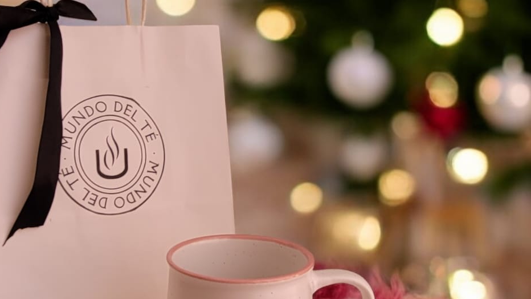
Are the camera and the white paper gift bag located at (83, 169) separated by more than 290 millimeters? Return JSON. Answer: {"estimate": true}
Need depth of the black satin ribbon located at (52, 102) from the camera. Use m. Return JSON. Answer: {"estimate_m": 0.652}
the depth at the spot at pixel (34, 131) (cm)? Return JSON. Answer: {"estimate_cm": 65.6}
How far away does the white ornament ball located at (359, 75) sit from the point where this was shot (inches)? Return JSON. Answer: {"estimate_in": 52.1}
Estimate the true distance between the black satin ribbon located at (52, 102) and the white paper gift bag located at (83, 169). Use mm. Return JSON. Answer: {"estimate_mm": 46}
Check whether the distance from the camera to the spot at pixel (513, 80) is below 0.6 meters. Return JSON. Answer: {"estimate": false}
